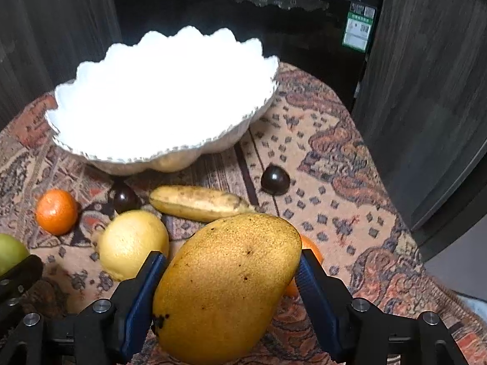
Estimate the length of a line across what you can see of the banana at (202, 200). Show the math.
Actual span ≈ 2.9 cm
Edges: (198, 221), (205, 188)
Span in the image = √((205 − 198)² + (221 − 188)²) = 34 px
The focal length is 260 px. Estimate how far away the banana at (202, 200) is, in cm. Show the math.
Distance from the camera = focal length × actual span ÷ span in the image = 260 × 2.9 ÷ 34 = 22.2 cm
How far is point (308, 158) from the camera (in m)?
0.27
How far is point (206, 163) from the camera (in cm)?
27.3
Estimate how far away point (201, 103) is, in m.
0.33
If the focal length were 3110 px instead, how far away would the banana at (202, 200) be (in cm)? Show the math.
Distance from the camera = focal length × actual span ÷ span in the image = 3110 × 2.9 ÷ 34 = 265.3 cm
